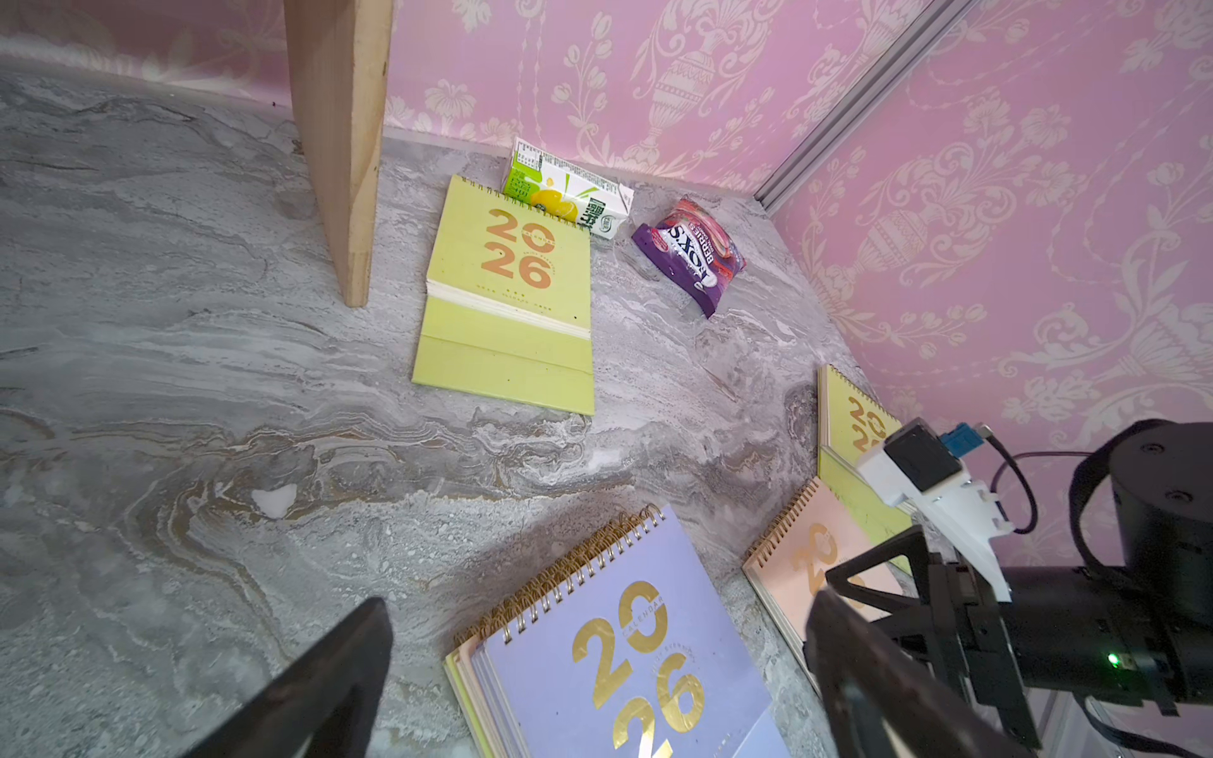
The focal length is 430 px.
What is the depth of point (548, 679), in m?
0.221
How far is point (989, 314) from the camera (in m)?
0.594
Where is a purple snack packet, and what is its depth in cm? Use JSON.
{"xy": [688, 246], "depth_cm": 51.6}
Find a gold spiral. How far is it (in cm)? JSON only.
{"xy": [562, 580], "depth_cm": 25.2}
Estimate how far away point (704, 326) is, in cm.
51.9
